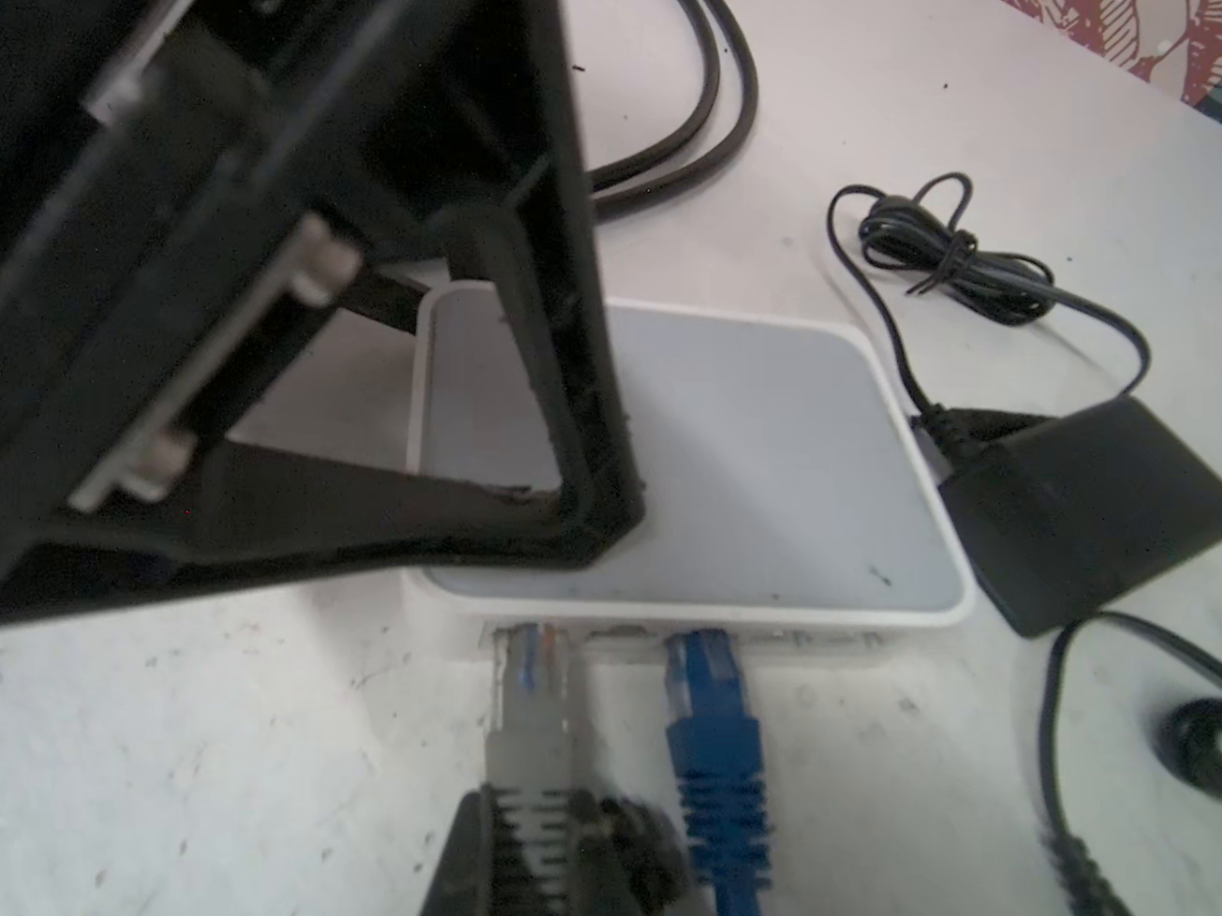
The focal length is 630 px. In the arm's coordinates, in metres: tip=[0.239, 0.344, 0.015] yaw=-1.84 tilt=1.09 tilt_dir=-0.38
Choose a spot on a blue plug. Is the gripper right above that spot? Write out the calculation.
Blue plug: at (707, 687)
Spot straight below the gripper: (520, 821)
Gap right in the image ≈ 0.028 m
Gap up in the image ≈ 0.017 m
Image right, in the arm's axes = (cos(yaw), sin(yaw)) = (cos(-1.84), sin(-1.84)) = (-0.266, -0.964)
Image up, in the arm's axes = (-sin(yaw), cos(yaw)) = (0.964, -0.266)
Move = gap right × image right + gap up × image up = 0.028 × (-0.266, -0.964) + 0.017 × (0.964, -0.266) = (0.009, -0.032) m
Goal = tip + move = (0.239, 0.344) + (0.009, -0.032) = (0.248, 0.312) m
Distance to move = √(0.009² + (-0.032)²) = 0.033 m
Lined up (within 0.02 m)? 0.033 ≥ 0.02, so no
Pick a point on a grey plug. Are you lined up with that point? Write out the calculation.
Grey plug: at (532, 687)
Spot straight below the gripper: (520, 821)
Gap right in the image ≈ 0.000 m
Gap up in the image ≈ 0.016 m
Image right, in the arm's axes = (cos(yaw), sin(yaw)) = (cos(-1.84), sin(-1.84)) = (-0.266, -0.964)
Image up, in the arm's axes = (-sin(yaw), cos(yaw)) = (0.964, -0.266)
Move = gap right × image right + gap up × image up = 0.000 × (-0.266, -0.964) + 0.016 × (0.964, -0.266) = (0.015, -0.004) m
Goal = tip + move = (0.239, 0.344) + (0.015, -0.004) = (0.254, 0.340) m
Distance to move = √(0.015² + (-0.004)²) = 0.016 m
Lined up (within 0.02 m)? 0.016 < 0.02, so yes
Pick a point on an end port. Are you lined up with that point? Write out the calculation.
End port: at (527, 630)
Spot straight below the gripper: (520, 821)
Gap right in the image ≈ 0.000 m
Gap up in the image ≈ 0.024 m
Image right, in the arm's axes = (cos(yaw), sin(yaw)) = (cos(-1.84), sin(-1.84)) = (-0.266, -0.964)
Image up, in the arm's axes = (-sin(yaw), cos(yaw)) = (0.964, -0.266)
Move = gap right × image right + gap up × image up = 0.000 × (-0.266, -0.964) + 0.024 × (0.964, -0.266) = (0.023, -0.006) m
Goal = tip + move = (0.239, 0.344) + (0.023, -0.006) = (0.262, 0.338) m
Distance to move = √(0.023² + (-0.006)²) = 0.024 m
Lined up (within 0.02 m)? 0.024 ≥ 0.02, so no
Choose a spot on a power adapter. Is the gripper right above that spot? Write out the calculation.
Power adapter: at (1091, 510)
Spot straight below the gripper: (520, 821)
Gap right in the image ≈ 0.113 m
Gap up in the image ≈ 0.051 m
Image right, in the arm's axes = (cos(yaw), sin(yaw)) = (cos(-1.84), sin(-1.84)) = (-0.266, -0.964)
Image up, in the arm's axes = (-sin(yaw), cos(yaw)) = (0.964, -0.266)
Move = gap right × image right + gap up × image up = 0.113 × (-0.266, -0.964) + 0.051 × (0.964, -0.266) = (0.019, -0.122) m
Goal = tip + move = (0.239, 0.344) + (0.019, -0.122) = (0.258, 0.222) m
Distance to move = √(0.019² + (-0.122)²) = 0.123 m
Lined up (within 0.02 m)? 0.123 ≥ 0.02, so no
